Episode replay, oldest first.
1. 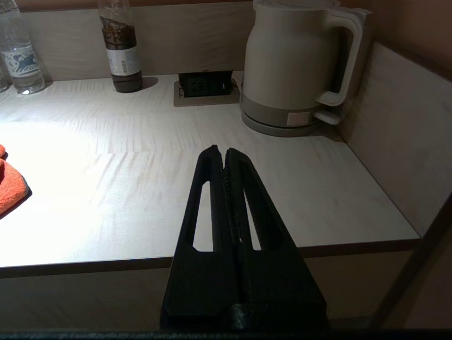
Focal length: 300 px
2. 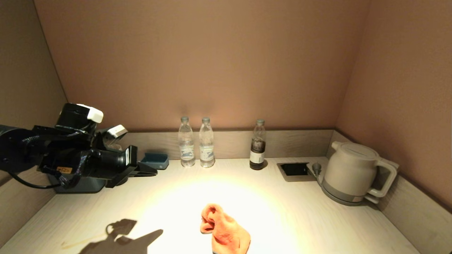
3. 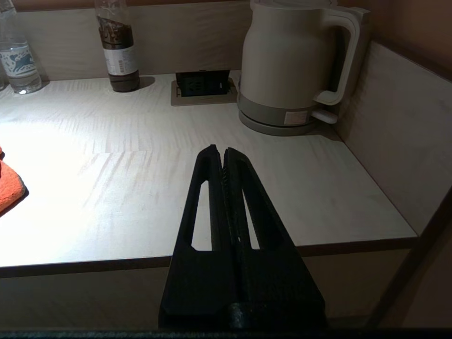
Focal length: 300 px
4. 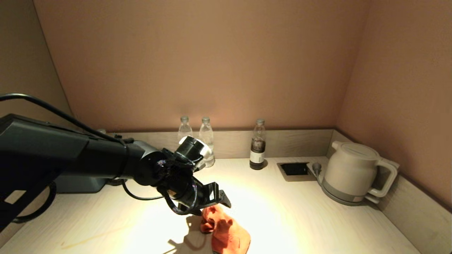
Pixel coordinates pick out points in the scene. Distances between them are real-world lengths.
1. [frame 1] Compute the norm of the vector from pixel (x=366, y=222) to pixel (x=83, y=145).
0.425 m
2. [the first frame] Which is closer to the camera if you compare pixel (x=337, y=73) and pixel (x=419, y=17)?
Pixel (x=419, y=17)
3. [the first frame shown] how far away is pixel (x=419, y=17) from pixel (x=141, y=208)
0.385 m
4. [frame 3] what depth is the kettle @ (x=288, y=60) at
0.435 m
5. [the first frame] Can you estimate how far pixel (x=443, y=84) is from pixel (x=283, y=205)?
0.201 m
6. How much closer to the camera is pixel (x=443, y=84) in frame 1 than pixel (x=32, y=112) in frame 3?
0.266 m
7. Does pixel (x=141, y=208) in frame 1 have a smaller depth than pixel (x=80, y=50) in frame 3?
Yes
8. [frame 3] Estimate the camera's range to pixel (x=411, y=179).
0.360 m
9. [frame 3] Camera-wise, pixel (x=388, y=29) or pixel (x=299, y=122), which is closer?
Pixel (x=388, y=29)
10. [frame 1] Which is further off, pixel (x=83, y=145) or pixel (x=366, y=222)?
Pixel (x=83, y=145)
